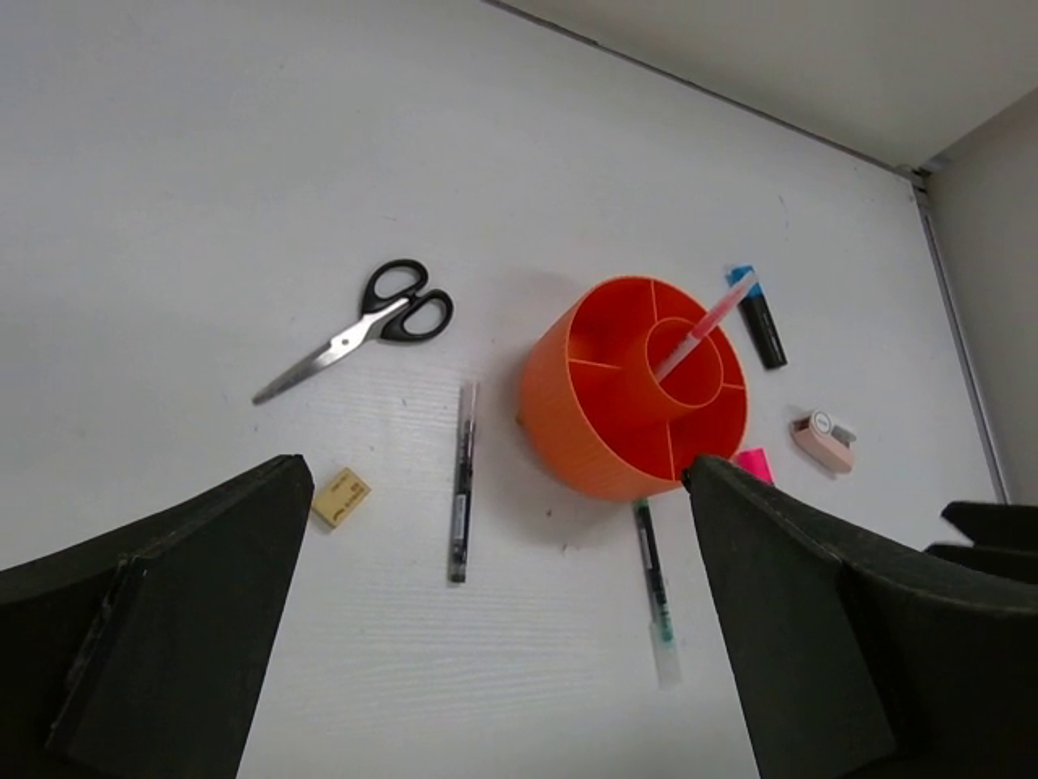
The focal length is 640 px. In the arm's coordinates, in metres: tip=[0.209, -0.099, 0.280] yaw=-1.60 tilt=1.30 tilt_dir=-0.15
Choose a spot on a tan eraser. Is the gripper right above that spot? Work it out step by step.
Tan eraser: at (333, 503)
Where the gripper would land: (327, 583)
Error right in the picture ~ -0.003 m
Error up in the picture ~ 0.046 m
Picture right, in the arm's axes = (cos(yaw), sin(yaw)) = (cos(-1.60), sin(-1.60)) = (-0.029, -1.000)
Picture up, in the arm's axes = (-sin(yaw), cos(yaw)) = (1.000, -0.029)
Move = error right * picture right + error up * picture up = -0.003 * (-0.029, -1.000) + 0.046 * (1.000, -0.029) = (0.046, 0.002) m
Goal = tip + move = (0.209, -0.099) + (0.046, 0.002) = (0.255, -0.097) m
Distance to move = sqrt(0.046**2 + 0.002**2) = 0.046 m
Lined up (within 0.02 m)? 0.046 >= 0.02, so no
